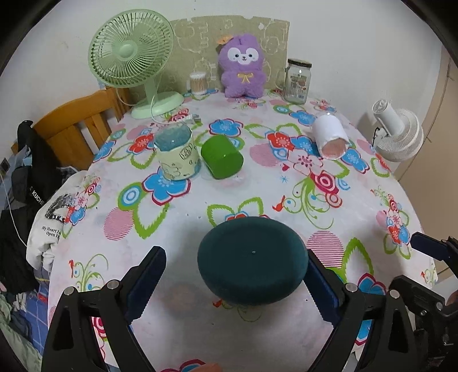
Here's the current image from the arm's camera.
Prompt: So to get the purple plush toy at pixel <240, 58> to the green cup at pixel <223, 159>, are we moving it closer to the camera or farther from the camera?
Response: closer

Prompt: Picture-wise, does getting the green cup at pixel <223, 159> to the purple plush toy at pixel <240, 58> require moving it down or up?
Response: up

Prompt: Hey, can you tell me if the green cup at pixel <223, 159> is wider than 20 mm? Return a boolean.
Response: true

